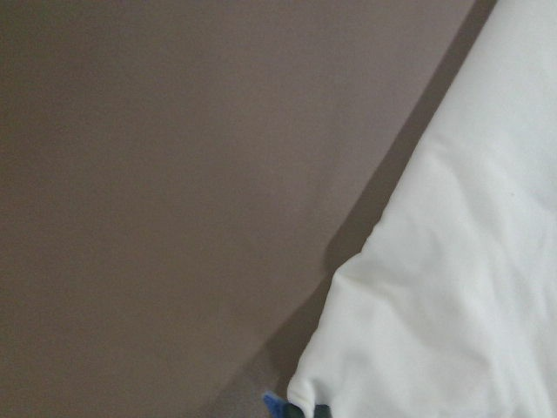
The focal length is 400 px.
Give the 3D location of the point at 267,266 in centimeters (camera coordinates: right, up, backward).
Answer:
(-0.5, -2.4, -18.0)

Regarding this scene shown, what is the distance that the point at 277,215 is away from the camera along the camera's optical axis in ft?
0.59

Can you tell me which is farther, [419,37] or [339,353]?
[419,37]

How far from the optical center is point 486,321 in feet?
0.61

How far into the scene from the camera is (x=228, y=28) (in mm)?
178

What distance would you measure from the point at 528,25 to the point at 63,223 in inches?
9.25

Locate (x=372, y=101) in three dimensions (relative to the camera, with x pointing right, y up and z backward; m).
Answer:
(0.043, 0.051, -0.187)

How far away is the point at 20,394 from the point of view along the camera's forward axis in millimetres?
165

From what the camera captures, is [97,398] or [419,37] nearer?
[97,398]

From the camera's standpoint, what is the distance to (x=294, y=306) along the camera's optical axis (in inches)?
7.14

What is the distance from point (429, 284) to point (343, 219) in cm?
4.8

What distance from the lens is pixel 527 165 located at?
0.20 m

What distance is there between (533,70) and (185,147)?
173mm

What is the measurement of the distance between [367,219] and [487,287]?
65 millimetres

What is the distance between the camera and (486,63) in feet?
0.64

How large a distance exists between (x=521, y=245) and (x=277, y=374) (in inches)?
5.20

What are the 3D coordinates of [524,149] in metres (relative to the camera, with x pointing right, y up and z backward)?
(0.120, 0.030, -0.198)

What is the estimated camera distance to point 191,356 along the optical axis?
0.17 meters

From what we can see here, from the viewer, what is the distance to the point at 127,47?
17.2cm

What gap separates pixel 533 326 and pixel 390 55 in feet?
0.48
